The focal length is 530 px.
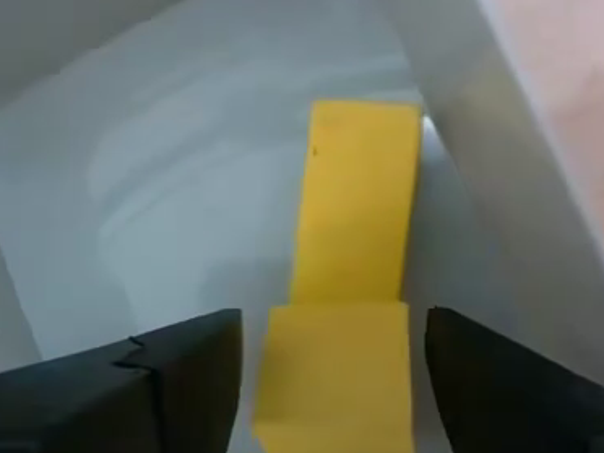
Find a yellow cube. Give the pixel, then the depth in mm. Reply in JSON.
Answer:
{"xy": [340, 387], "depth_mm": 97}

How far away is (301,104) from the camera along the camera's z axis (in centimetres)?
13.8

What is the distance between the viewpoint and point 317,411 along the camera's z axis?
0.313 ft

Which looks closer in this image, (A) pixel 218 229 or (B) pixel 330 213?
(B) pixel 330 213

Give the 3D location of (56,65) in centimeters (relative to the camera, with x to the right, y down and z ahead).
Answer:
(-6.7, -4.4, 14.2)

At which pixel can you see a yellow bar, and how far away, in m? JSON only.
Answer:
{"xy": [354, 202], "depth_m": 0.112}

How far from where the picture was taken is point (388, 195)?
4.39 inches

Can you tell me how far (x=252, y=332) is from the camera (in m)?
0.139

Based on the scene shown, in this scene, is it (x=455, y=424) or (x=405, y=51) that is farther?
(x=405, y=51)

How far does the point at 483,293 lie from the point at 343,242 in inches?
1.66

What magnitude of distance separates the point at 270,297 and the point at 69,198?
0.208 ft

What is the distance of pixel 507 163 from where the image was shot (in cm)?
13.0

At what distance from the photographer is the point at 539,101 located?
129 mm

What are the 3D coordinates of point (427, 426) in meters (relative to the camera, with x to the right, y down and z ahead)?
(0.031, 0.050, 0.131)

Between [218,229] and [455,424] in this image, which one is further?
[218,229]

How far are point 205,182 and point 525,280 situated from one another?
0.280ft

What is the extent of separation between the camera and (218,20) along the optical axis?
0.469ft

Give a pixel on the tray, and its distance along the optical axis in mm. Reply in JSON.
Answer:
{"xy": [54, 189], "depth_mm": 144}

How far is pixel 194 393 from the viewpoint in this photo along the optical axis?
0.238 feet

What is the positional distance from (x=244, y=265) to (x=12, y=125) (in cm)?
7.4
